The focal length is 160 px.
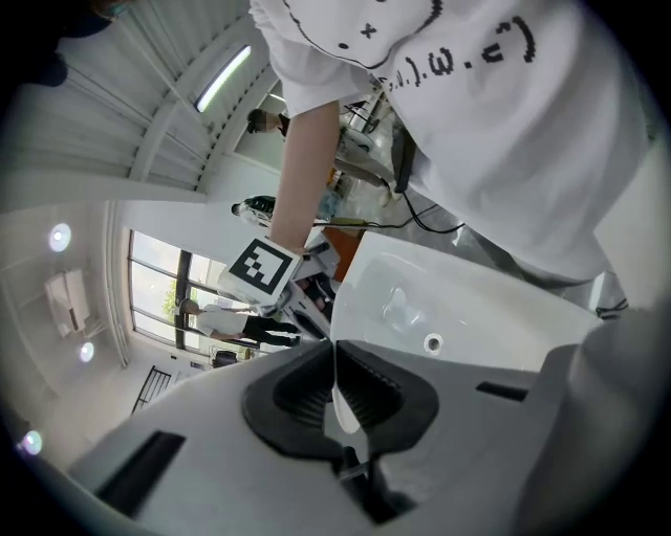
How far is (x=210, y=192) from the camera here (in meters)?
2.710

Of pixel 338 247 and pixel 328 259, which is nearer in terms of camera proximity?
pixel 328 259

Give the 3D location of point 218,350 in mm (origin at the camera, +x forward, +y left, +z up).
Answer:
(3869, 3487, -2602)

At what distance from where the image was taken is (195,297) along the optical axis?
344.9 centimetres

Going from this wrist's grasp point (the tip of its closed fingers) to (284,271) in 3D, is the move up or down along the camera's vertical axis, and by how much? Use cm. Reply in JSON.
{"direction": "up", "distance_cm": 4.6}

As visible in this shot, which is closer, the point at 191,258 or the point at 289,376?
the point at 289,376

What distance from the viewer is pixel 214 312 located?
1709 millimetres

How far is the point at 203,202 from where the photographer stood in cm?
264.7

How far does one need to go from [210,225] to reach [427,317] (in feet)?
13.070

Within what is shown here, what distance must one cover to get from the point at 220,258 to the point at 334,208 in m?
2.780

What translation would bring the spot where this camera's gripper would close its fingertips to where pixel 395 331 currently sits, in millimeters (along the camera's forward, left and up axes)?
(352, -191, -158)

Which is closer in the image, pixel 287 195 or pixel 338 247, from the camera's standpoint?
pixel 287 195

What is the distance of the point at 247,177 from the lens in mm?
2952

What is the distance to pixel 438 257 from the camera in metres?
0.324

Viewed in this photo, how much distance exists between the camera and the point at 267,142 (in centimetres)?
299.9

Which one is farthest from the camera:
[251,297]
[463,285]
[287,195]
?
[463,285]

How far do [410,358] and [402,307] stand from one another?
443 mm

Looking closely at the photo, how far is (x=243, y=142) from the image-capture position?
278.8 cm

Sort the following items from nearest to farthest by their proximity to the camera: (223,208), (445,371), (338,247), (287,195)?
(445,371) → (287,195) → (338,247) → (223,208)

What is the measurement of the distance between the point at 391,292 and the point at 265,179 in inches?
145.81

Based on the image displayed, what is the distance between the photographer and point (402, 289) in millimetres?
450

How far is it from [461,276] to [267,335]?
2263 mm

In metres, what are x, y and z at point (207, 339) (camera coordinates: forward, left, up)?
(3.712, 3.736, -2.221)

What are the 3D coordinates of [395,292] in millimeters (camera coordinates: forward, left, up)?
(472, -196, -86)

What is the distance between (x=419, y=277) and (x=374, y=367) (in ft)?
1.255

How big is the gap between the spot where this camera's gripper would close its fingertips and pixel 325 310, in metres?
0.088

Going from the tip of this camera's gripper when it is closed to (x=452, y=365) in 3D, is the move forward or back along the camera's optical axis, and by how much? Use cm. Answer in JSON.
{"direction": "back", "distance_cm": 5.5}
